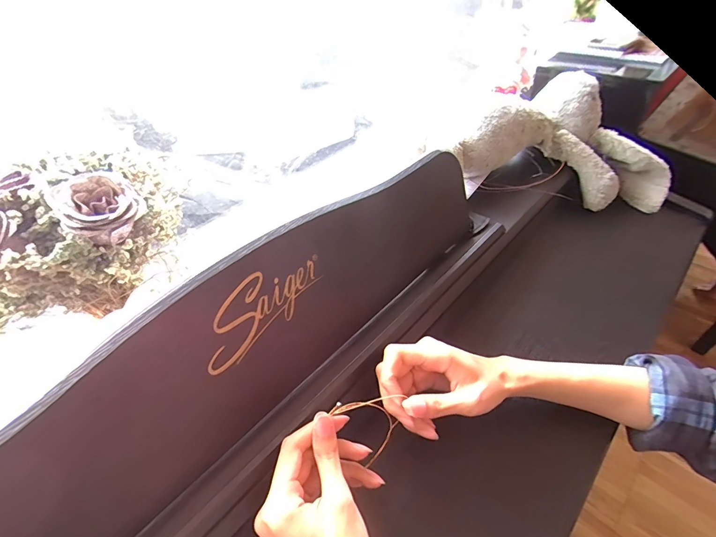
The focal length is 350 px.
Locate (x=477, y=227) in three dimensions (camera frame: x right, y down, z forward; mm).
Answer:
(166, -58, 493)

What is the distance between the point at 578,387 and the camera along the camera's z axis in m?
0.341

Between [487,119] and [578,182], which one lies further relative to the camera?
[578,182]

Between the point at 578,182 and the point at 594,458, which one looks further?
the point at 578,182

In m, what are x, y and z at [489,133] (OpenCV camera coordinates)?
(0.189, -0.193, 0.509)

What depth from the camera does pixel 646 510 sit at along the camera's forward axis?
903 millimetres

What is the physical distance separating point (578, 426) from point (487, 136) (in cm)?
38.2

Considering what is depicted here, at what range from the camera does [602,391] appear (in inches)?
13.39

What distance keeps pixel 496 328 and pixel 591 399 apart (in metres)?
0.114

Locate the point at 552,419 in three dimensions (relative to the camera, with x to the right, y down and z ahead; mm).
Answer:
(203, 157, 370)

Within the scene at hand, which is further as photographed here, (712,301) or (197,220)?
(712,301)

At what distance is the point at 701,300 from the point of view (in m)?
1.295

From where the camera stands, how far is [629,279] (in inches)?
23.92

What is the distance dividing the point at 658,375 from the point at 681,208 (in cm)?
41.0

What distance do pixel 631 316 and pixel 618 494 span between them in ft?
2.075

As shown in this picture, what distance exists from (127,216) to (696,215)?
2.710ft

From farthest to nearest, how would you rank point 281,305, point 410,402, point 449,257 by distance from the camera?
point 449,257 > point 281,305 > point 410,402

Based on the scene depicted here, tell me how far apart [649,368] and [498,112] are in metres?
0.372

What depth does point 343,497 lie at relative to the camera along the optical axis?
9.98 inches

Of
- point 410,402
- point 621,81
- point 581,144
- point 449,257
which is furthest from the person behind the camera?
point 621,81

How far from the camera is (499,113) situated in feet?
1.677

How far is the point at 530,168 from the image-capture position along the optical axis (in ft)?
1.893

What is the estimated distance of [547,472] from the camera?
1.179 ft
